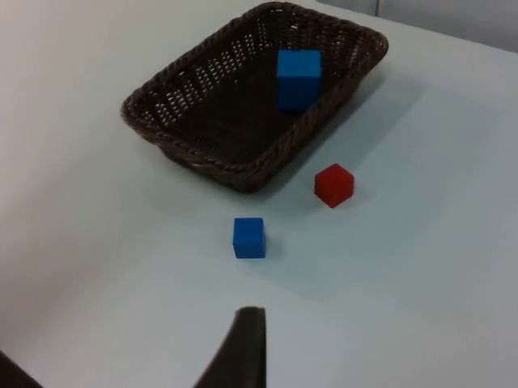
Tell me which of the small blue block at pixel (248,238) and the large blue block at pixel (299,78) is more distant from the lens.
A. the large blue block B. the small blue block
A
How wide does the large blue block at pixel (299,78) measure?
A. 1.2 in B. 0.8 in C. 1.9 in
C
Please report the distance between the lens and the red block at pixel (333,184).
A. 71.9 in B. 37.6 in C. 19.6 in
C
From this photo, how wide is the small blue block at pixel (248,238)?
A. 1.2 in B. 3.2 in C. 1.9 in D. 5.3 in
A
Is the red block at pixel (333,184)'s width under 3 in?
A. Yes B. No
A
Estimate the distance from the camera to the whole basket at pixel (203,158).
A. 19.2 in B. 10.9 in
A
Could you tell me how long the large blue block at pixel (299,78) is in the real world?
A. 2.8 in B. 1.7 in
A
